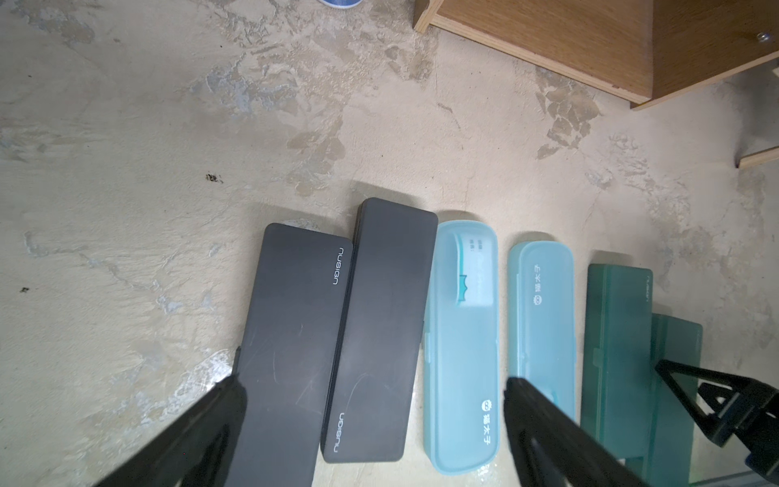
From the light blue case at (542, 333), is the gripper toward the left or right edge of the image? left
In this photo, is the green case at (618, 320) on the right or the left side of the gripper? right
